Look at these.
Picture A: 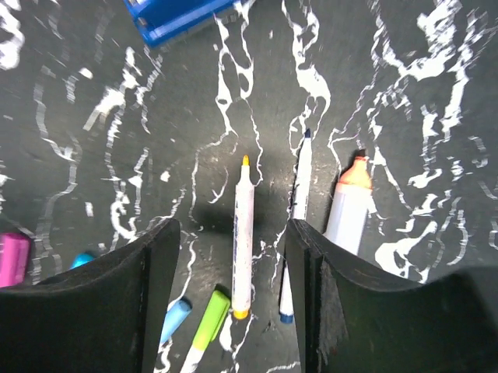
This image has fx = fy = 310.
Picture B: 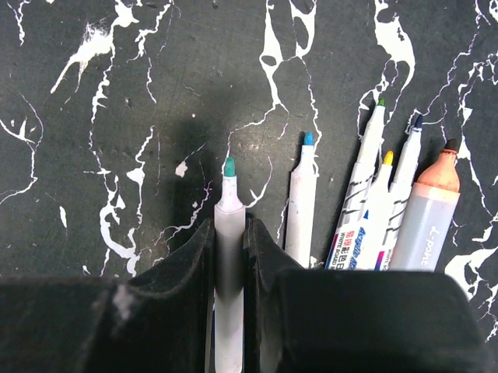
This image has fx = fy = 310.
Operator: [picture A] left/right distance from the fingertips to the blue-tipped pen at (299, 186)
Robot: 4.3 cm to the right.
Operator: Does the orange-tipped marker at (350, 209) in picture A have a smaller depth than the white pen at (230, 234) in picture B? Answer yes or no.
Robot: No.
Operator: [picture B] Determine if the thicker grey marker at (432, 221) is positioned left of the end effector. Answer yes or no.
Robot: No.
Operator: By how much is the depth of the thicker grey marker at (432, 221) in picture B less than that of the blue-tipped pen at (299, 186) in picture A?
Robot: 5.4 cm.
